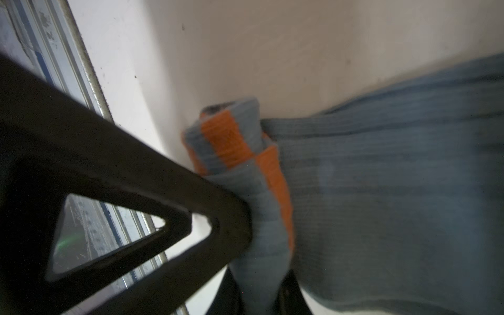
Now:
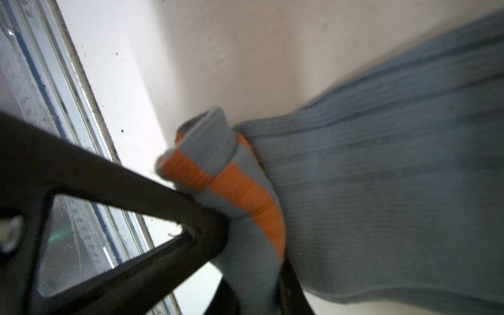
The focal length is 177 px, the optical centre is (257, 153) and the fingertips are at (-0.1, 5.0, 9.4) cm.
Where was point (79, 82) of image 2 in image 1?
[93, 91]
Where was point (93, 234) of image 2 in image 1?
[107, 245]
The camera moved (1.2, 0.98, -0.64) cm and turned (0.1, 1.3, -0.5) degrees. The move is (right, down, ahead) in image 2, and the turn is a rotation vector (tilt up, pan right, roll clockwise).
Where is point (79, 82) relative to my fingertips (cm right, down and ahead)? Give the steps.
Match in image 1: (93, 91)
Lens distortion: small, but non-square pixels can throw off triangulation
Depth ≈ 14.3 cm
Right of the camera ≈ -14.5 cm
Down from the camera ≈ -5.4 cm
Offset = (right, down, depth) − fingertips = (-14.5, -5.4, 14.3) − (-0.1, 5.0, 9.4) = (-14.4, -10.4, 4.9) cm
Would the fingertips close on that exact spot? no
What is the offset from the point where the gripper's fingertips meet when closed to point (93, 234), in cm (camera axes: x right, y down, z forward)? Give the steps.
Match in image 1: (107, 245)
Lens distortion: small
With the camera's turn undone = (107, 245) rotated by (-0.1, -1.3, 0.5) degrees = (99, 246)
Parallax in y = 246 − 234 = 12 px
Pixels from centre = 246 − 153 = 93 px
Depth = (focal length × move down − pixels from centre × move ahead) / parallax = (177 × 0.98 − 93 × (-0.64)) / 12 = (173.46 − (-59.52)) / 12 = 232.98 / 12 = 19.4 cm
Right of the camera ≈ -18.1 cm
Down from the camera ≈ 8.3 cm
Offset = (right, down, depth) − fingertips = (-18.1, 8.3, 19.4) − (-0.1, 5.0, 9.4) = (-18.0, 3.3, 10.0) cm
Would the fingertips close on that exact spot? no
